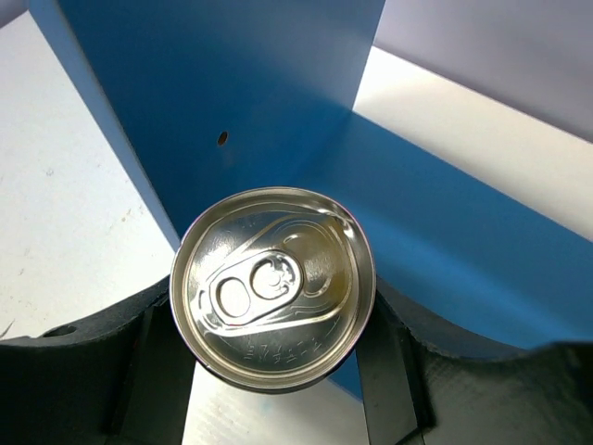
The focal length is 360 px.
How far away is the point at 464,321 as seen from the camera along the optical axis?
24.7 cm

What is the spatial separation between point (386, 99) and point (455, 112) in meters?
0.066

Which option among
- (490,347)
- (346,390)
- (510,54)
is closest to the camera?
(490,347)

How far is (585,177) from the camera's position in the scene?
0.318 meters

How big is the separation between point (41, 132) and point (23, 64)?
0.278 feet

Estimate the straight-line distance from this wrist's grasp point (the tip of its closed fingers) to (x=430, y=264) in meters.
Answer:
0.154

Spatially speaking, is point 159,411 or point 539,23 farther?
point 539,23

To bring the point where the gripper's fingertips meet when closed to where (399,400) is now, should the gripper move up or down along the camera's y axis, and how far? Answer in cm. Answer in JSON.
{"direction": "down", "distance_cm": 2.2}

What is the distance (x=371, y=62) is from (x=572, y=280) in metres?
0.261

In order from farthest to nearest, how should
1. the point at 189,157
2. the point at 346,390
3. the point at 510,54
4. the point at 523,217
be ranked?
1. the point at 510,54
2. the point at 523,217
3. the point at 346,390
4. the point at 189,157

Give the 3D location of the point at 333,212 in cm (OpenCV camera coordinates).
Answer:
(1.1, -0.3, 10.3)

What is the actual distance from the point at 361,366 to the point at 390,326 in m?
0.043

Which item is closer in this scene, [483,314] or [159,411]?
[159,411]

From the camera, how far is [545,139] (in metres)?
0.335

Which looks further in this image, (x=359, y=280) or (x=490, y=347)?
(x=359, y=280)

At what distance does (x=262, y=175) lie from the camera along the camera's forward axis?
0.208m

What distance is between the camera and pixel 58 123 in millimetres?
305

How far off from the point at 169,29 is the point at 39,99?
0.988 ft

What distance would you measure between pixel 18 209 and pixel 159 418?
25.2 centimetres

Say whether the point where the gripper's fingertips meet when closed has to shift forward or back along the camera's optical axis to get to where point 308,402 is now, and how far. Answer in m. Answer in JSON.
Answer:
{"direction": "forward", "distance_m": 0.078}

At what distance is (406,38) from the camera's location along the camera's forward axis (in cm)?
35.4

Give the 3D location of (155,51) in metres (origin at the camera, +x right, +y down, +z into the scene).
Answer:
(-0.035, -0.043, 0.090)

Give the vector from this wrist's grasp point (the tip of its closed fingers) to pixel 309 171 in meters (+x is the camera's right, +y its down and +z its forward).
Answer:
(0.018, -0.060, 0.139)

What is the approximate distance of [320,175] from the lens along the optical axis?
28.7 cm

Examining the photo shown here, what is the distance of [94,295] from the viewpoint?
246 millimetres

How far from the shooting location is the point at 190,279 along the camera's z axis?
9.8 cm

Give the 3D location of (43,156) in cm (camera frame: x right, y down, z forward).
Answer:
(-20.4, -5.6, 29.0)
